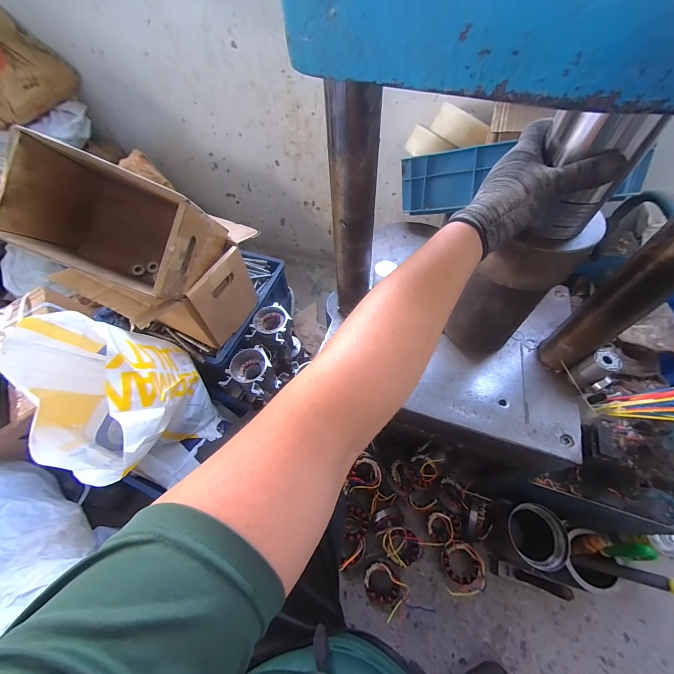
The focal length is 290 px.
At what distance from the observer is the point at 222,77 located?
0.88m

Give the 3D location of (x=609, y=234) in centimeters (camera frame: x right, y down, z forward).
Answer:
(66.1, -24.8, 70.5)

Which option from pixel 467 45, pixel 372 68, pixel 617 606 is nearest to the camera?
pixel 467 45

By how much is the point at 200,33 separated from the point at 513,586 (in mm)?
1652

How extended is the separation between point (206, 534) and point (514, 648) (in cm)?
90.2

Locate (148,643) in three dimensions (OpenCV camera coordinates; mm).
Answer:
(-85, 137, 130)

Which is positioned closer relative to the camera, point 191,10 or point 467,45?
point 467,45

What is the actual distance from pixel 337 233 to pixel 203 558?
1.361 feet

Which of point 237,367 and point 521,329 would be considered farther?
point 237,367

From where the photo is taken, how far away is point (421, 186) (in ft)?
2.16

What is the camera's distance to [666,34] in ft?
0.55

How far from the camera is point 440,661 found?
2.120ft

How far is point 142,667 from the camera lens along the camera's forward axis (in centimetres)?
12.6

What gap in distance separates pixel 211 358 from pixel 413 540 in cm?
69.1

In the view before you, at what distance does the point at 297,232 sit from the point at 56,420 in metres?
1.02

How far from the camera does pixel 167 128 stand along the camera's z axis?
3.545 ft

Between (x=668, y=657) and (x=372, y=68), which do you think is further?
(x=668, y=657)

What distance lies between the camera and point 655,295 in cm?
36.4

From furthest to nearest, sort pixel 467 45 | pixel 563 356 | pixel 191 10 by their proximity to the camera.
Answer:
pixel 191 10
pixel 563 356
pixel 467 45

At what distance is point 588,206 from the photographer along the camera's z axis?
32.3 cm

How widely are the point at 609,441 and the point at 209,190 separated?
5.025 ft

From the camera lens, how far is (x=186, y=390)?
0.65m

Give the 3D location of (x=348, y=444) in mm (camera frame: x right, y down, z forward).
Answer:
(8, 77, 207)
